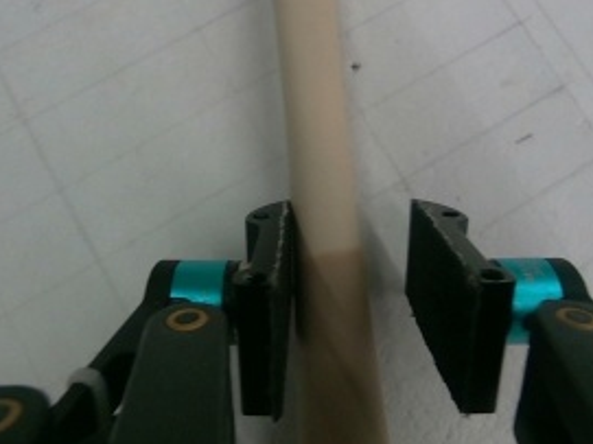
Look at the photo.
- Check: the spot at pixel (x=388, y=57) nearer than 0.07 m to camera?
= No.
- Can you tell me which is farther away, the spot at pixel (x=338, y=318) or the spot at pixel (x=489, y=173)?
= spot at pixel (x=489, y=173)
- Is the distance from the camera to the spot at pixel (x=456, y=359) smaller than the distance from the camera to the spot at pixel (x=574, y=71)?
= Yes.
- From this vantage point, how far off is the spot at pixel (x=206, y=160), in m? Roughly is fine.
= 0.11
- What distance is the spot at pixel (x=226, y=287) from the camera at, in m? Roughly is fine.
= 0.07
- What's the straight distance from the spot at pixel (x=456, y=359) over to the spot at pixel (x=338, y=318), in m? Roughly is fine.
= 0.02
